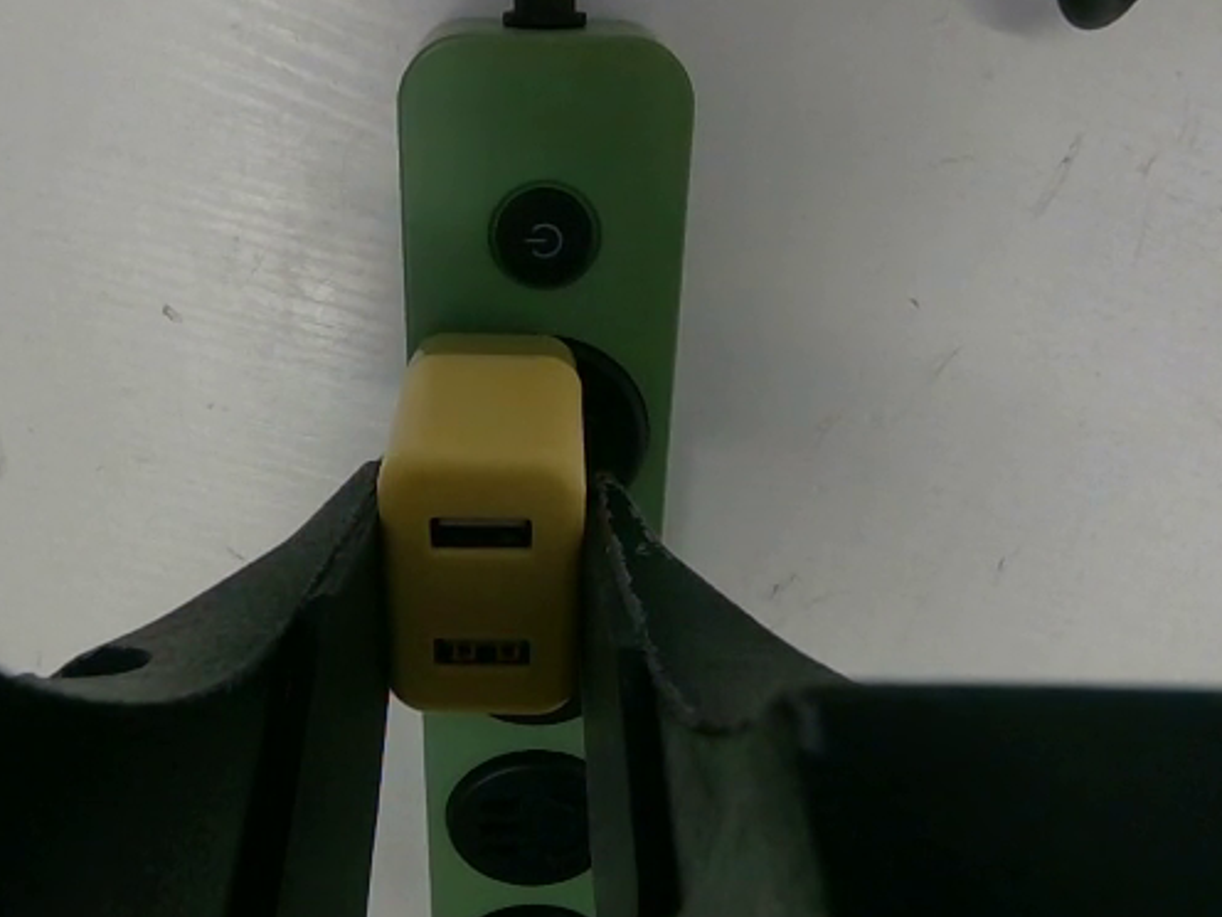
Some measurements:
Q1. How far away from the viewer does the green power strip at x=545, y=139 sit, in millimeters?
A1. Approximately 145 mm.

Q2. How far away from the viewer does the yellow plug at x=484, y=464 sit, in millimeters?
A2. Approximately 123 mm.

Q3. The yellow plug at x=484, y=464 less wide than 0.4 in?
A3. No.

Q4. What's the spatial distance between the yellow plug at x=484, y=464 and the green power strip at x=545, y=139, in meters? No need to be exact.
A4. Approximately 0.05 m.

